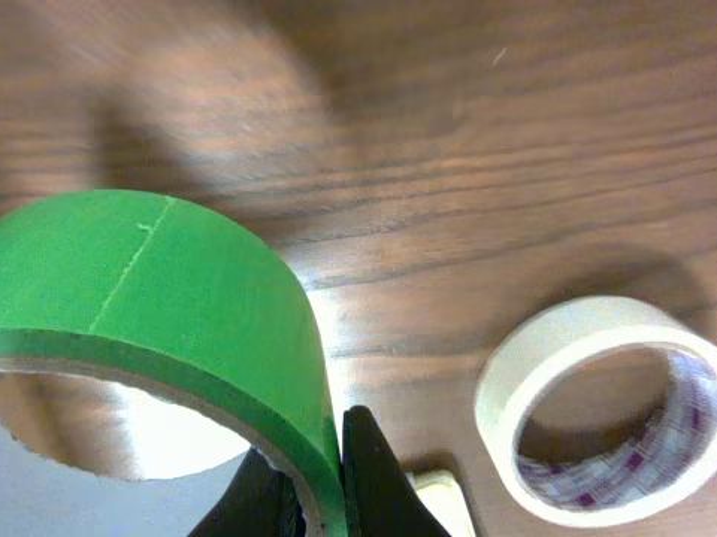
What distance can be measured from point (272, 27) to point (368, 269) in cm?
8.5

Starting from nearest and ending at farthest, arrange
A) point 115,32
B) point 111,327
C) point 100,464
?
point 111,327 → point 115,32 → point 100,464

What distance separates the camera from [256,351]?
0.07 metres

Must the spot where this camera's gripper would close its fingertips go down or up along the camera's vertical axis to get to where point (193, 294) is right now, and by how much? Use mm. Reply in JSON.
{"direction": "up", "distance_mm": 30}

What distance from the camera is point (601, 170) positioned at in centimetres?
17.3

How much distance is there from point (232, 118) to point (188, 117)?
0.54 inches

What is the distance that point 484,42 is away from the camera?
0.500 ft

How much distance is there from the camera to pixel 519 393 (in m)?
0.17

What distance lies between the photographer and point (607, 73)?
161mm

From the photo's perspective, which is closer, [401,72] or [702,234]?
[401,72]

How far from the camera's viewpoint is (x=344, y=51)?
0.487 feet

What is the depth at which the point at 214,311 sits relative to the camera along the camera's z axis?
73mm

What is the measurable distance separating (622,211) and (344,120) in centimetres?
10.6

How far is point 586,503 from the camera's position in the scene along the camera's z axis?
0.20 metres

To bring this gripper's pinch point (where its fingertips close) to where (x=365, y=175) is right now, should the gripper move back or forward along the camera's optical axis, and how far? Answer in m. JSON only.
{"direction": "forward", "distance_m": 0.069}

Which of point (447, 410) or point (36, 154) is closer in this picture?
point (36, 154)

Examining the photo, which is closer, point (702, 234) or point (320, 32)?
point (320, 32)

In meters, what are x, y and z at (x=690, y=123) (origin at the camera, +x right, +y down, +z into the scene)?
(0.113, -0.050, 0.170)

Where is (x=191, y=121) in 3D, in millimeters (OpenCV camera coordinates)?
(-53, -47, 150)

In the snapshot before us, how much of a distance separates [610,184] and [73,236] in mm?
169

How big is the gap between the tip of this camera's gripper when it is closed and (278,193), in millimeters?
93

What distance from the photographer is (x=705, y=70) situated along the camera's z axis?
164 mm

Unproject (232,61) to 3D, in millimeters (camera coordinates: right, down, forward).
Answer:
(-39, -63, 146)

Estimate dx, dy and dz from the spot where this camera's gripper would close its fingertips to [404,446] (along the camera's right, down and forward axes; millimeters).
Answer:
(25, 42, 114)

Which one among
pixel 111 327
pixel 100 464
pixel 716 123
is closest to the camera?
pixel 111 327

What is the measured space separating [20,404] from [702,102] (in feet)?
0.89

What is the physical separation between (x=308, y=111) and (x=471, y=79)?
0.173 ft
